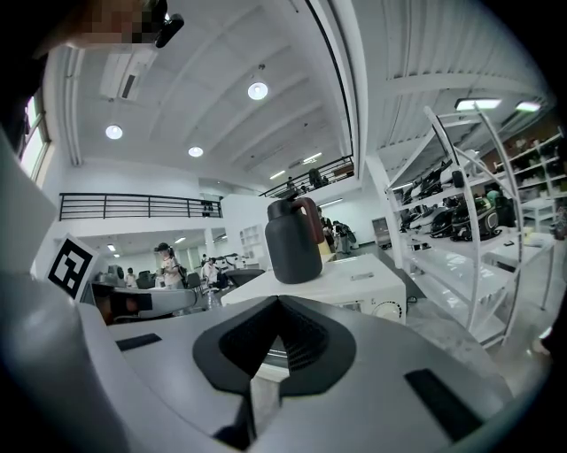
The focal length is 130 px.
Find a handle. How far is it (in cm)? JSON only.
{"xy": [306, 203], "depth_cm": 28.6}
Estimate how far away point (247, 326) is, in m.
0.068
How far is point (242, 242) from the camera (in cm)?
488.6
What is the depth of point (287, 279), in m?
0.319
